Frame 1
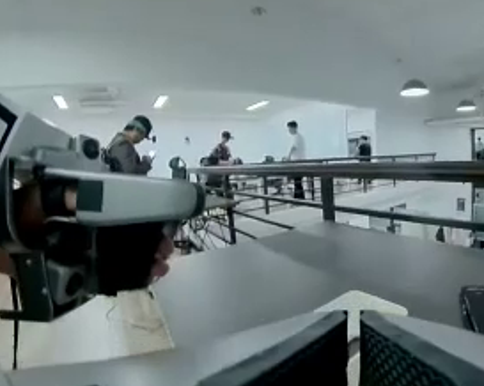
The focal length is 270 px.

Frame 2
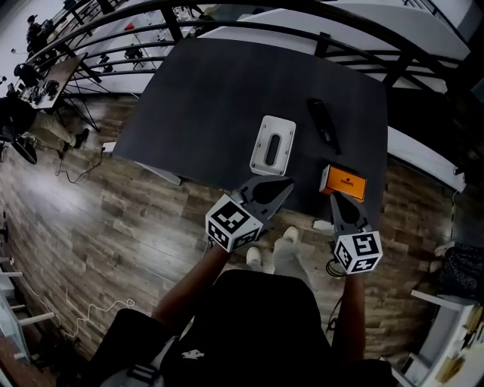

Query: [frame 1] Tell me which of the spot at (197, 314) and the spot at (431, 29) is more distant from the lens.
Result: spot at (431, 29)
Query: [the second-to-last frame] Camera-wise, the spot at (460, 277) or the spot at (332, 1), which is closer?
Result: spot at (460, 277)
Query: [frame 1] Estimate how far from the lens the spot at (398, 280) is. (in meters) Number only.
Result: 0.55
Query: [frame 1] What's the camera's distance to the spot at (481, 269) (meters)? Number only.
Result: 0.47
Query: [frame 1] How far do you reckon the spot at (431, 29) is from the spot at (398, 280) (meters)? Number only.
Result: 5.25
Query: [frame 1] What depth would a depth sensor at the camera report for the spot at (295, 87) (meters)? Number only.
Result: 4.13
